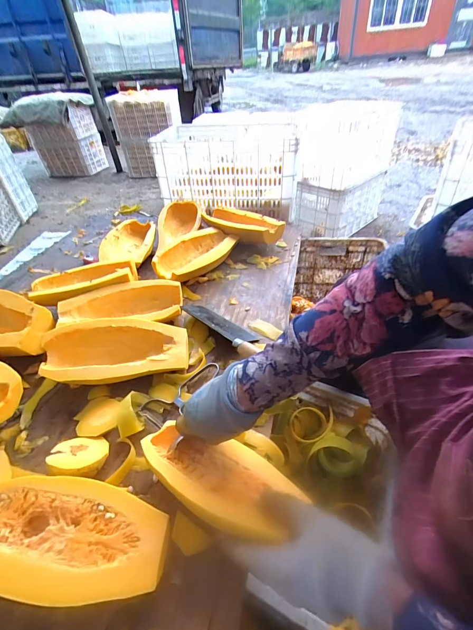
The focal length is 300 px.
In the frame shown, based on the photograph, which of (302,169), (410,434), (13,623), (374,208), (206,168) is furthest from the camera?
(374,208)

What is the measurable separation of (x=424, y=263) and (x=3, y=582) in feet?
1.62

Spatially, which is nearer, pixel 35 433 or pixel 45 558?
pixel 45 558

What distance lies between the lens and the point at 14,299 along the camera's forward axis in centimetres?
60.5

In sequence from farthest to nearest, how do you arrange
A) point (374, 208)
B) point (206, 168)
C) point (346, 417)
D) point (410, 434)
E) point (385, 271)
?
point (374, 208), point (206, 168), point (346, 417), point (410, 434), point (385, 271)

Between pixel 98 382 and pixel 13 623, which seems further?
pixel 98 382

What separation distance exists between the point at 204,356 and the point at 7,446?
1.096ft

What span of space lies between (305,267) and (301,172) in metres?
0.58

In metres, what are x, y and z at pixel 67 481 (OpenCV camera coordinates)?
(-0.203, 0.200, 0.363)

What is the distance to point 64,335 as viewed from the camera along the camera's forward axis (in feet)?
1.77

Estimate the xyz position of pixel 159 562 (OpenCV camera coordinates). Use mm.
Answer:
(-79, 255, 312)

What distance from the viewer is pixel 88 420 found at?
472mm

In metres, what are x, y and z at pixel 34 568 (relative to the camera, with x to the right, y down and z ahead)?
(-0.204, 0.256, 0.306)

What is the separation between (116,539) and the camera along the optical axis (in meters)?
0.33

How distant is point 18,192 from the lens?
209.6cm

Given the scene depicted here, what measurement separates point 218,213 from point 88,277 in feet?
1.48

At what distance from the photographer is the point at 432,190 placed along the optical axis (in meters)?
2.18

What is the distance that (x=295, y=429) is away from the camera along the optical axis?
0.58 m

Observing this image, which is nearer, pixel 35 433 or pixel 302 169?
pixel 35 433

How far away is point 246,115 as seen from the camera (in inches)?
60.29

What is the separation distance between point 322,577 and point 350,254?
1.05 m

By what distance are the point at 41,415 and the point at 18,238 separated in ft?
6.24

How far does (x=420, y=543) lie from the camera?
340 mm
